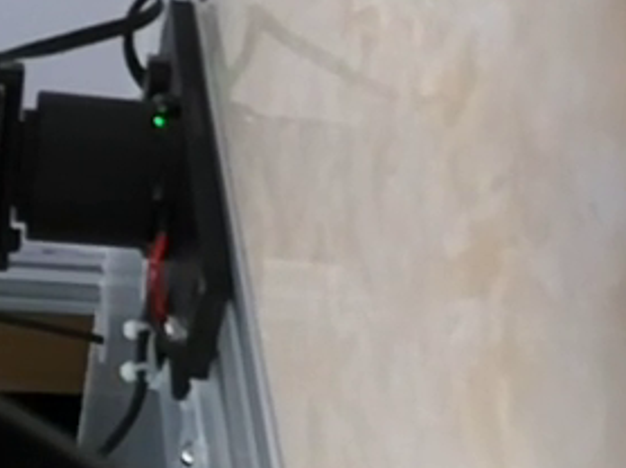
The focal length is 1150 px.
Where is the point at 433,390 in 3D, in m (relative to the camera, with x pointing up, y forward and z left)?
(-0.030, 0.217, -0.023)

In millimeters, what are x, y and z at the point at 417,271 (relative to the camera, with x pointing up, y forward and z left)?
(-7, 230, -21)

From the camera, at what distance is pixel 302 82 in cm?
32.9

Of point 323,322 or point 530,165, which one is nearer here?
point 530,165

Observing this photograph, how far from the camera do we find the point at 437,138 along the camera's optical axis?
22.5 cm

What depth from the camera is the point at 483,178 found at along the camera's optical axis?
0.662 ft

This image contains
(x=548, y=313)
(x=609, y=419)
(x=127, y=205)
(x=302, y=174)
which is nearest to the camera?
(x=609, y=419)

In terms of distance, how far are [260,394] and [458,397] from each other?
6.02 inches

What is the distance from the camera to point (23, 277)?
0.793m

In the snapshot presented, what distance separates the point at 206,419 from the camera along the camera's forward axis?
16.57 inches

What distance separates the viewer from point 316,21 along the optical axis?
32.2cm

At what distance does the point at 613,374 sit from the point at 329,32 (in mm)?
174

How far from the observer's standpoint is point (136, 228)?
46.5cm

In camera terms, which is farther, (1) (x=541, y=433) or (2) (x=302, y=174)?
(2) (x=302, y=174)

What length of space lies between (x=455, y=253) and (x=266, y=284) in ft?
0.478

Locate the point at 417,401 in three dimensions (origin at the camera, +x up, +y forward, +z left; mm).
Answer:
(-33, 224, -21)

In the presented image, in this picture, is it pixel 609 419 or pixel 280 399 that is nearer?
pixel 609 419

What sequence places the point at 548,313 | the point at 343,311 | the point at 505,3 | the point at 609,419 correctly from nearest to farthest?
1. the point at 609,419
2. the point at 548,313
3. the point at 505,3
4. the point at 343,311

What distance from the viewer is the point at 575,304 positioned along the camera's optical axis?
0.544ft

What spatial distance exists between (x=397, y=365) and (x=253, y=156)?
16.1 centimetres

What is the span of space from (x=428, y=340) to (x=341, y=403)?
2.19 inches

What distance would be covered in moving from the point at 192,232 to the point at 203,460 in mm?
83

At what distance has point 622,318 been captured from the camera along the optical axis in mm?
153
